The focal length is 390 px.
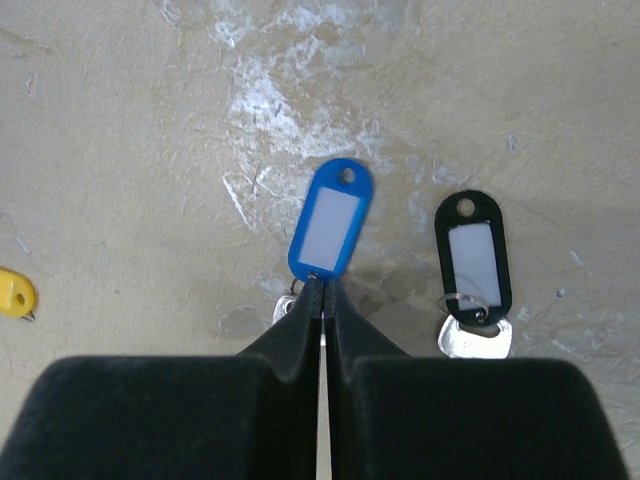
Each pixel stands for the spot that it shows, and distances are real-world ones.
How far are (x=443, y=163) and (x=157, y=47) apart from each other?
0.115 meters

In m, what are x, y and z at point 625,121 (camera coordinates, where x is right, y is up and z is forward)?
(0.091, 0.038, 0.118)

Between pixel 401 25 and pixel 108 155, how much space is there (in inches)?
4.96

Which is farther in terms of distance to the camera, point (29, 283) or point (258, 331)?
point (29, 283)

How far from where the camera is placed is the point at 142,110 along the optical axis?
15.5 centimetres

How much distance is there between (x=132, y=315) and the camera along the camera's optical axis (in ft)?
0.588

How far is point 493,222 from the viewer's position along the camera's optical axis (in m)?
0.132

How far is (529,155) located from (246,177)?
0.100m

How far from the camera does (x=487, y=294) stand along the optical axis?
136 mm

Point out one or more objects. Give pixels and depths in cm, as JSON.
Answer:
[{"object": "black plastic key tag", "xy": [472, 251], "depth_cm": 13.5}, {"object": "silver metal key", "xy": [475, 341], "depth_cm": 14.4}, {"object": "blue plastic key tag", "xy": [330, 219], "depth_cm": 14.5}, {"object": "table", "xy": [121, 150], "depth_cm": 16.1}]

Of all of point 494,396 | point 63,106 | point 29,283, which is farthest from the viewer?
point 29,283

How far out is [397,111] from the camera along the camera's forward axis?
133mm

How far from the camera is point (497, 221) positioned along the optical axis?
13.2 centimetres

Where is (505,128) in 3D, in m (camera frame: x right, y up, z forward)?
(0.058, 0.038, 0.127)

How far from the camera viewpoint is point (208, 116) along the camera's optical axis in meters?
0.149

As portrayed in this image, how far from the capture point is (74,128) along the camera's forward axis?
16.4 cm

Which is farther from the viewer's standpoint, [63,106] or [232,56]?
[63,106]

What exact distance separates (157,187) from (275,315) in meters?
0.072
